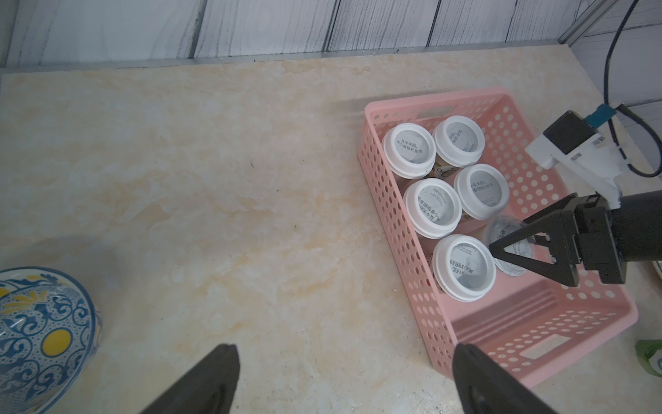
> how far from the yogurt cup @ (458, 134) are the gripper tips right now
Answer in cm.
31.7
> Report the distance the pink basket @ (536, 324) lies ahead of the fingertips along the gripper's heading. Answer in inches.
6.3
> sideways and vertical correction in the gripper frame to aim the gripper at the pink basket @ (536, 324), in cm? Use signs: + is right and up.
(27.4, -17.9)
